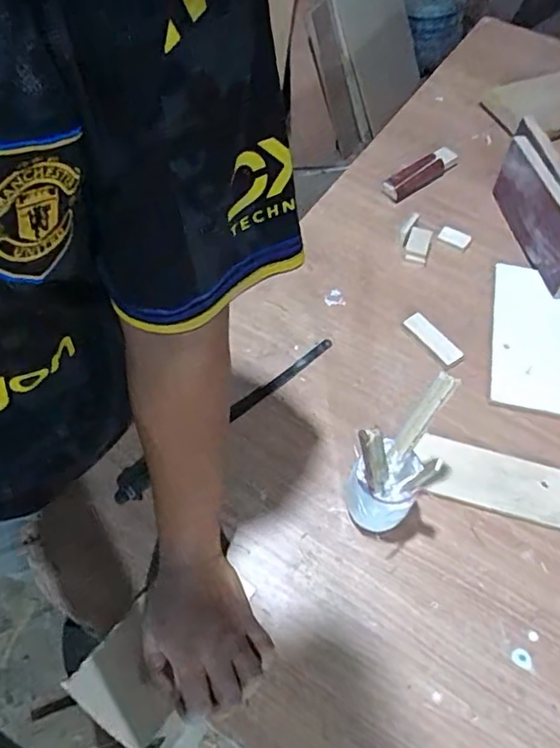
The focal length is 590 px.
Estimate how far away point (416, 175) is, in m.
0.846
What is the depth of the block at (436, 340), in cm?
71.4
